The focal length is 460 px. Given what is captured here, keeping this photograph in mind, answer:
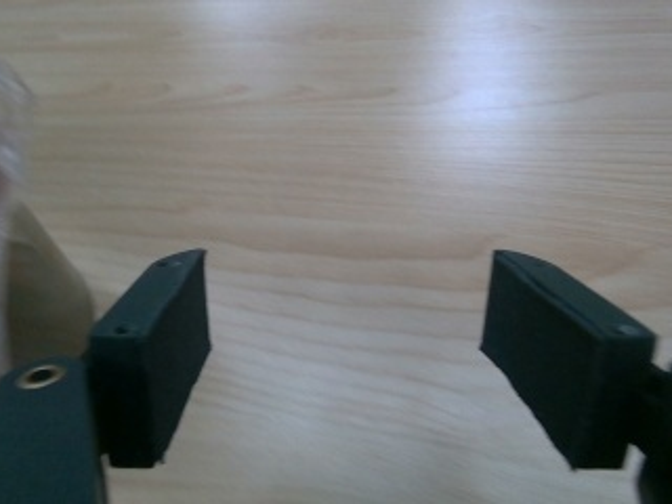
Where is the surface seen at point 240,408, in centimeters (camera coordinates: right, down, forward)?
(-3.3, 5.3, 15.4)

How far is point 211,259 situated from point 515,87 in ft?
0.58

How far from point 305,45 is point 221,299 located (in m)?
0.18

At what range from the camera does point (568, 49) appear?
10.11 inches

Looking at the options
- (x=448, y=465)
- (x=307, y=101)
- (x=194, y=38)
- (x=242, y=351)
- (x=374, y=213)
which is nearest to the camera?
(x=448, y=465)

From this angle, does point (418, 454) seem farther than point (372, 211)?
No

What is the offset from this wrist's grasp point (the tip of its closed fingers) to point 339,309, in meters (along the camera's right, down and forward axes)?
(-0.001, 0.015, 0.061)

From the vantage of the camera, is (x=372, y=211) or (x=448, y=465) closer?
(x=448, y=465)

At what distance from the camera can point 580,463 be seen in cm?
7.6

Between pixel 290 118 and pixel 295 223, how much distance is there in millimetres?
73

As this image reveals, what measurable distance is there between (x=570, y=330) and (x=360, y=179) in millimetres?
146

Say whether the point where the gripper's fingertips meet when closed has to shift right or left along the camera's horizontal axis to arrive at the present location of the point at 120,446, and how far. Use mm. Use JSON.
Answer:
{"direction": "left", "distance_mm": 37}

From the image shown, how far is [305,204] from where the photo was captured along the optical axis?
0.21 m

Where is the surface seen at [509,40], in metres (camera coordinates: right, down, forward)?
(0.099, -0.121, 0.267)

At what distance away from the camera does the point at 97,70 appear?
290mm

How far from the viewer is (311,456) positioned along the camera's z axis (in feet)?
0.47

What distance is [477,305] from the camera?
0.560 feet

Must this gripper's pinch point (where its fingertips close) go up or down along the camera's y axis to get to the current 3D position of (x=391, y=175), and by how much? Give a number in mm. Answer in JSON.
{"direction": "up", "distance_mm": 42}

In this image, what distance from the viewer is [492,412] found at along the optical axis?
148mm

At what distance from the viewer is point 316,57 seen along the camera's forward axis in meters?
0.28

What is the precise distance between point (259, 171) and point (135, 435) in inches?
6.56

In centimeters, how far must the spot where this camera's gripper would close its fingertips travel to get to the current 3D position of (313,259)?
7.7

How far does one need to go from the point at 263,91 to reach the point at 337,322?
15.5 centimetres

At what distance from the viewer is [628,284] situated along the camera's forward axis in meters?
0.17

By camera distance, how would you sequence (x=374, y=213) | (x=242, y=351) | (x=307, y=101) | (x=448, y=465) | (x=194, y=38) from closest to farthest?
(x=448, y=465), (x=242, y=351), (x=374, y=213), (x=307, y=101), (x=194, y=38)

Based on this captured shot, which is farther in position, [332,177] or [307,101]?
[307,101]

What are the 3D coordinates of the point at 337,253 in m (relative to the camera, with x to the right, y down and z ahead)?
(0.000, 0.000, 0.190)
